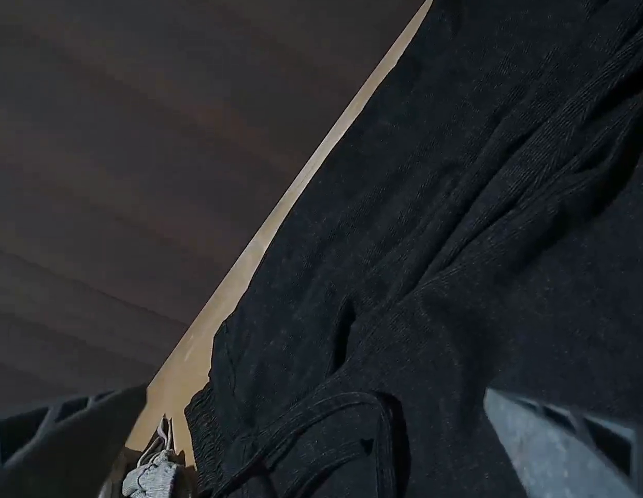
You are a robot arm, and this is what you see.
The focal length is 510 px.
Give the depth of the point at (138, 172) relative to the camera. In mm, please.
1025 millimetres

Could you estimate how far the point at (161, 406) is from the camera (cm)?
59.3 centimetres

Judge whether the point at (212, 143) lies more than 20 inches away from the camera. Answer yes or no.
yes

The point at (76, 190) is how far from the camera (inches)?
40.2 inches

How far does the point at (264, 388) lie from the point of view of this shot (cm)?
37.5 centimetres

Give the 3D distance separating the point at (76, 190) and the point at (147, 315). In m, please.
0.364 metres

